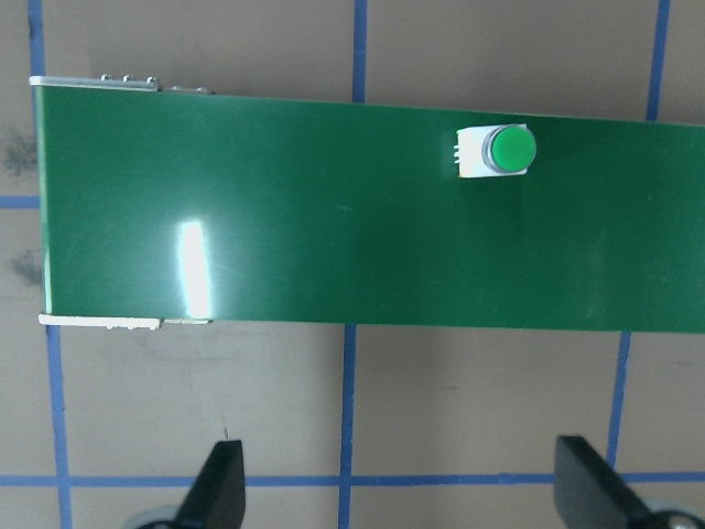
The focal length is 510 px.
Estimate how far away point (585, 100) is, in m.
0.419
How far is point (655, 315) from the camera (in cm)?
37.8
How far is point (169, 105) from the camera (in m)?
0.336
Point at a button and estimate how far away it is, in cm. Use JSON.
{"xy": [495, 152], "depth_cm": 32.2}
